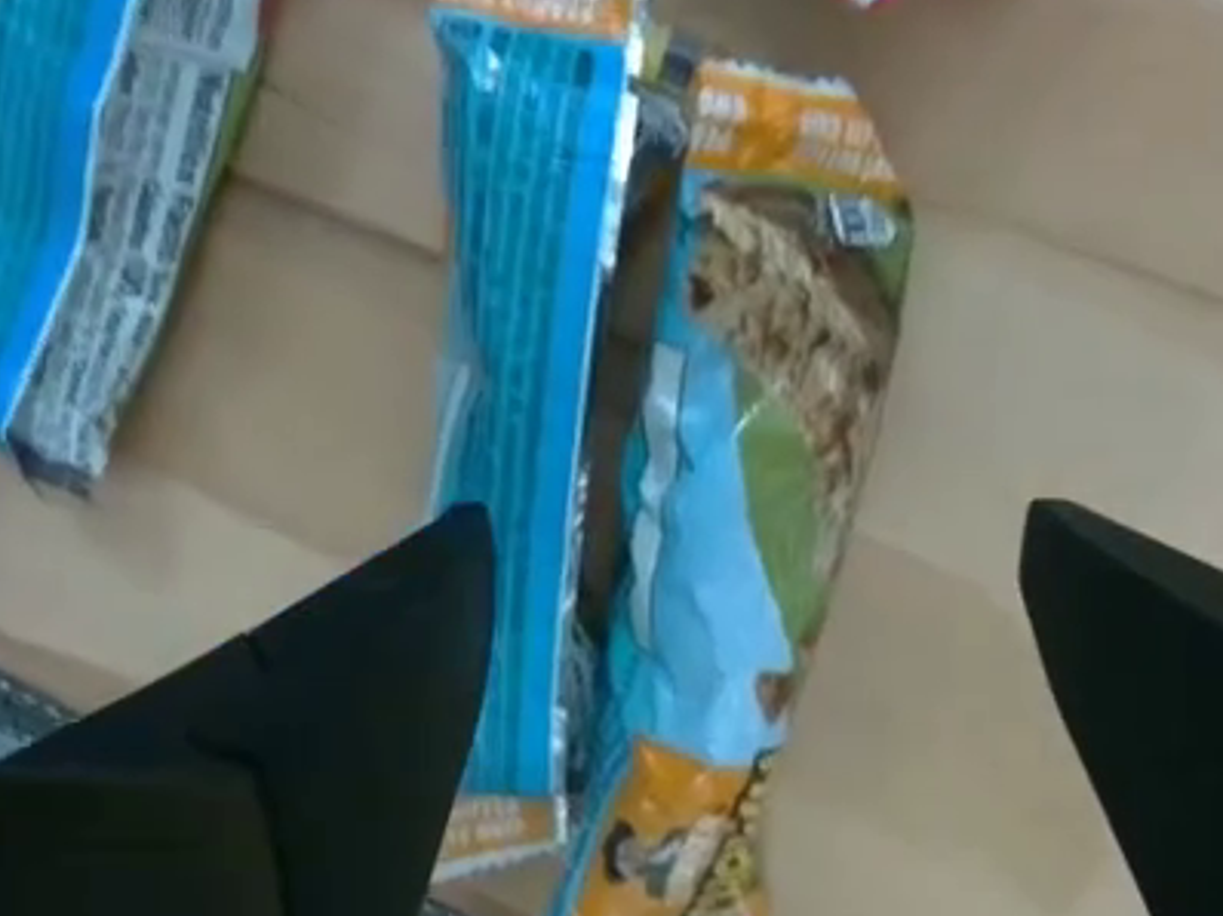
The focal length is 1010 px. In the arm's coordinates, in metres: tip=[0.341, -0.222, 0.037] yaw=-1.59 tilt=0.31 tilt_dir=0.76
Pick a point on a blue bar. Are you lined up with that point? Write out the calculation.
Blue bar: at (530, 364)
Where the gripper would land: (808, 505)
Offset right in the picture ~ -0.034 m
Offset up in the picture ~ 0.018 m
Picture right, in the arm's axes = (cos(yaw), sin(yaw)) = (cos(-1.59), sin(-1.59)) = (-0.019, -1.000)
Picture up, in the arm's axes = (-sin(yaw), cos(yaw)) = (1.000, -0.019)
Move = offset right * picture right + offset up * picture up = -0.034 * (-0.019, -1.000) + 0.018 * (1.000, -0.019) = (0.019, 0.034) m
Goal = tip + move = (0.341, -0.222) + (0.019, 0.034) = (0.360, -0.188) m
Length of the move = sqrt(0.019**2 + 0.034**2) = 0.039 m
Lined up (within 0.02 m)? 0.039 >= 0.02, so no
